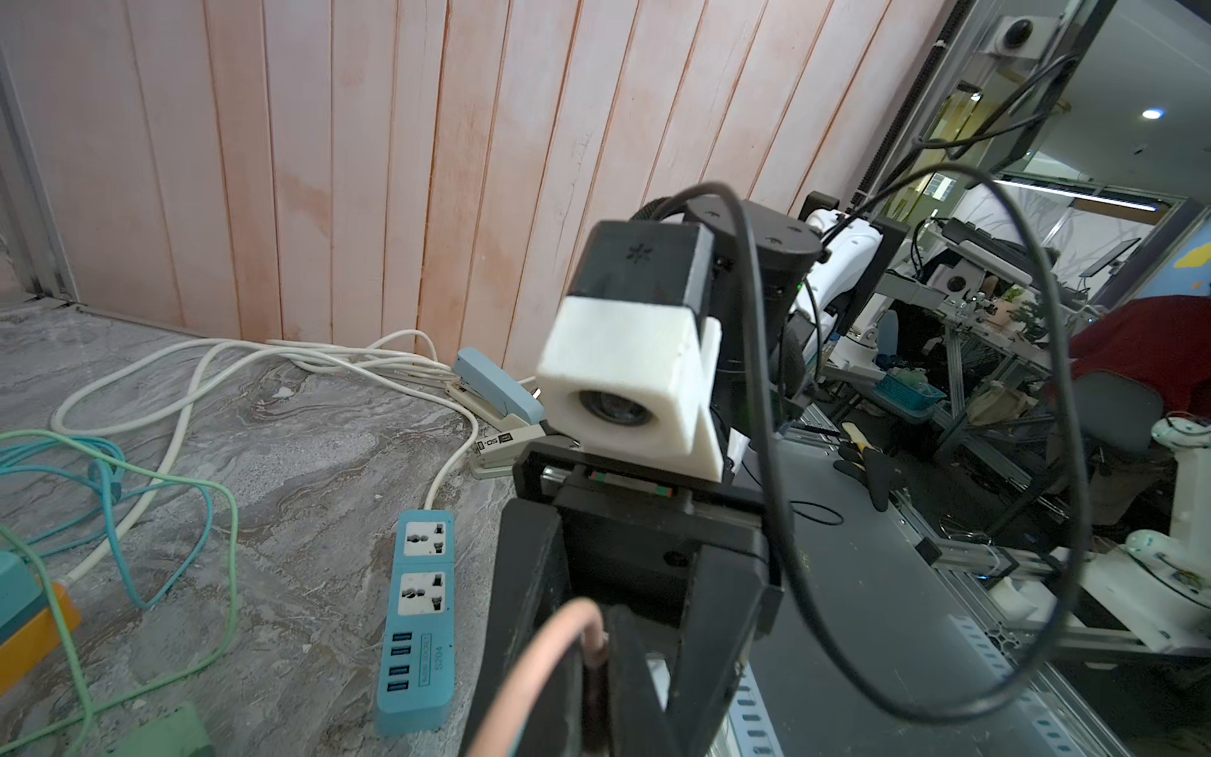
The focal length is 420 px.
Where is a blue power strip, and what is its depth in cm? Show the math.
Location: (418, 645)
Edge pixels: (386, 620), (454, 627)
Apparent span = sqrt((454 - 386)**2 + (627 - 620)**2) = 68 px
True span ~ 5.0 cm
Depth = focal length * true span / apparent span = 420 * 5.0 / 68 = 30.9 cm
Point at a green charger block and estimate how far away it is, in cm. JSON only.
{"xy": [178, 732], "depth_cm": 23.7}
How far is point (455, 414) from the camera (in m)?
0.56
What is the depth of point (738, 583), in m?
0.12
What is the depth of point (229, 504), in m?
0.38
